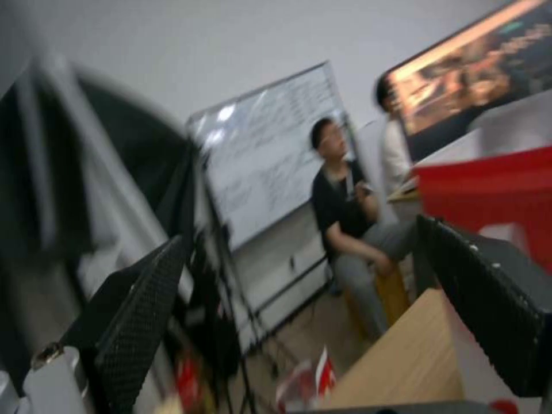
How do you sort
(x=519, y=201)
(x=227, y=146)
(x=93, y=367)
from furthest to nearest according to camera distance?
(x=227, y=146) → (x=519, y=201) → (x=93, y=367)

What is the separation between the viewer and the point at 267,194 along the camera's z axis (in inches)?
98.41

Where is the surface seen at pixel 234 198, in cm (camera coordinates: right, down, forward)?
(-34.6, -7.6, 237.8)

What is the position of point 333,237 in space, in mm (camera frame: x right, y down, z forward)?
(338, 118, 1633)

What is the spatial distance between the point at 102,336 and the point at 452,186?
267 mm

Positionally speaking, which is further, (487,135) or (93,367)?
(487,135)

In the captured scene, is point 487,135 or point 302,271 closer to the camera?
point 487,135

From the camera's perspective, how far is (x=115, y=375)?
0.237ft

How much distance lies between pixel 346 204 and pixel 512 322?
162.9 centimetres

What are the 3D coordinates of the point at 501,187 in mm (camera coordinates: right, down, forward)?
(164, -12, 201)

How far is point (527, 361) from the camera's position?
0.067 m

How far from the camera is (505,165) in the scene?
0.640 feet

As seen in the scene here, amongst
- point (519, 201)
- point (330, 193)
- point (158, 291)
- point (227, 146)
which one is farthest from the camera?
point (227, 146)

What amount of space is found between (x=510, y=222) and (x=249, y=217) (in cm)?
227.4

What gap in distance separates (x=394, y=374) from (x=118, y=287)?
0.520 metres

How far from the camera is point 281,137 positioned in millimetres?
2532

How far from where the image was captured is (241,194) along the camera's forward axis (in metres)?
2.399

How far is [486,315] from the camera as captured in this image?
0.262 ft

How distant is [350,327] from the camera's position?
1.986 m

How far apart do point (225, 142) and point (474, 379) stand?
2.206 meters

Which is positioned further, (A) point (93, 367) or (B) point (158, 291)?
(B) point (158, 291)

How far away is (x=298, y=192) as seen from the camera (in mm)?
2628

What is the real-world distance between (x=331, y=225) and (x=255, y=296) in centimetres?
123.5
